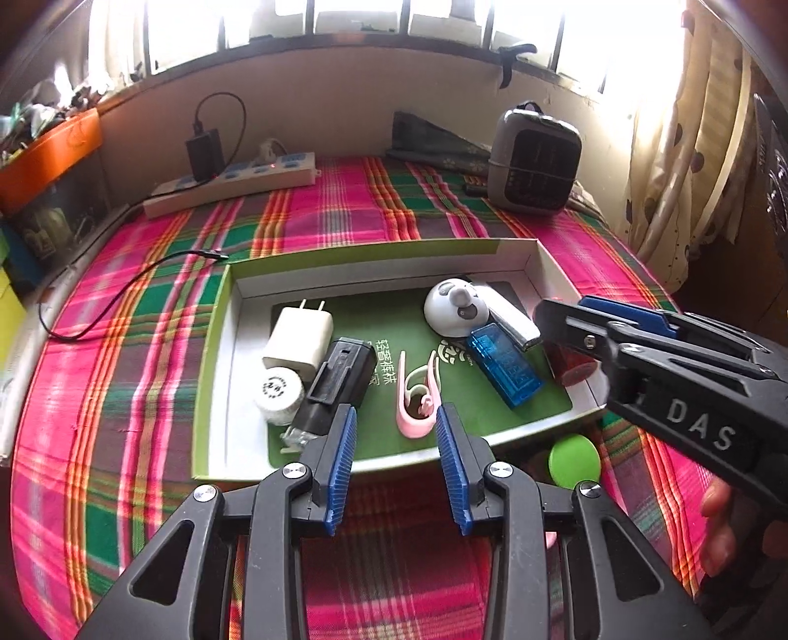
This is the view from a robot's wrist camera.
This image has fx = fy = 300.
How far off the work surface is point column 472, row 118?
Its height is 83 mm.
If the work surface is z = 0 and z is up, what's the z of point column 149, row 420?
Its height is 0 mm.
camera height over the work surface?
It's 156 mm up.
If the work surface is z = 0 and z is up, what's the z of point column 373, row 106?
Its height is 88 mm.
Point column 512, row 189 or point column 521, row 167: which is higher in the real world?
It's point column 521, row 167.
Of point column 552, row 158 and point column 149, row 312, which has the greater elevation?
It's point column 552, row 158.
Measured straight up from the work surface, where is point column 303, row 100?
It's 103 mm up.
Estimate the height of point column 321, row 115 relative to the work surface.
It's 75 mm up.
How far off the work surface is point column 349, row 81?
It's 130 mm up.
